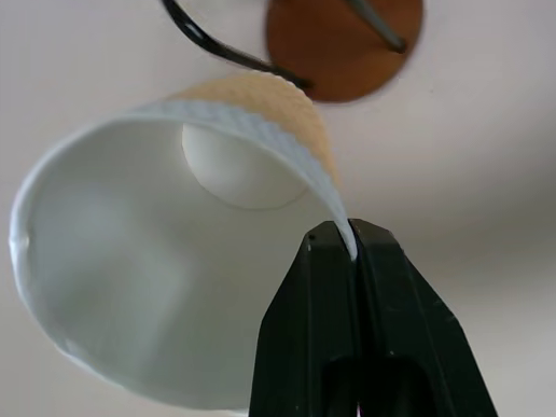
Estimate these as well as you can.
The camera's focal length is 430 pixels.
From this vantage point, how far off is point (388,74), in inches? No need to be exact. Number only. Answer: 10
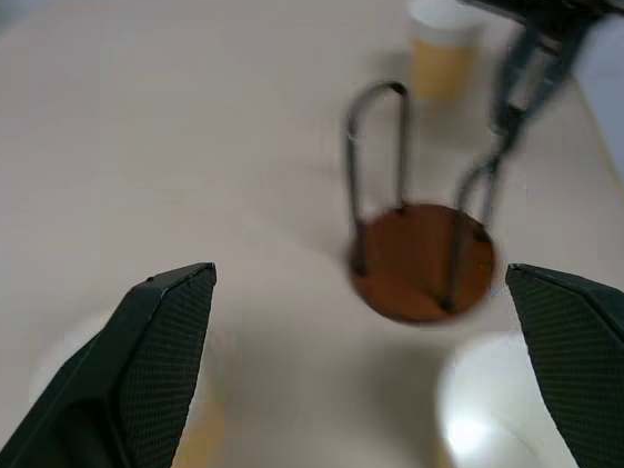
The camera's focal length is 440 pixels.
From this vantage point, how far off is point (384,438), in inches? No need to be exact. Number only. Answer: 10
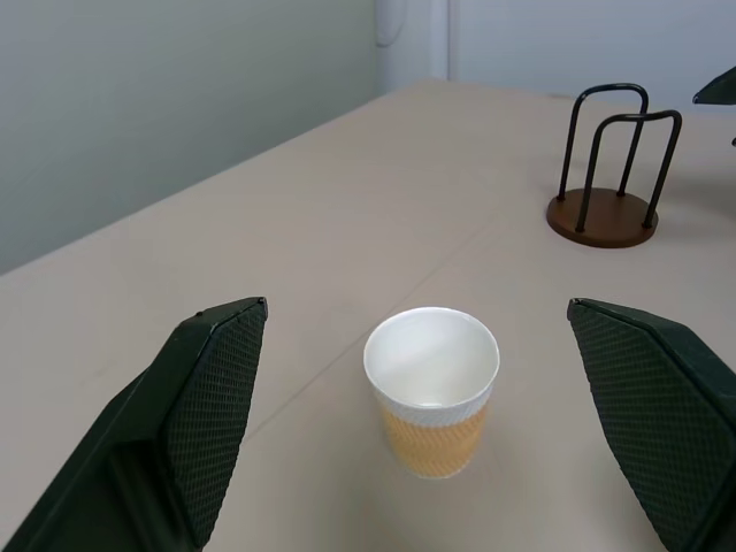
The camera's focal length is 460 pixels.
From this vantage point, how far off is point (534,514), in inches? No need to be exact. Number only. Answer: 10
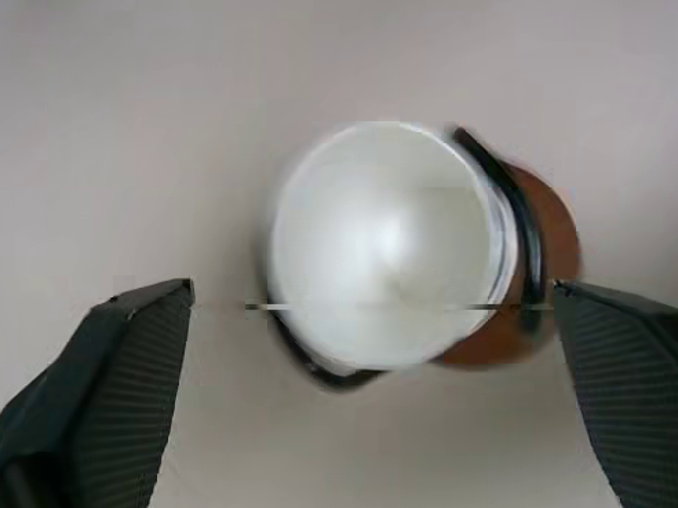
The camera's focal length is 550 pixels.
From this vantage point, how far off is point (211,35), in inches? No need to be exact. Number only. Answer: 13
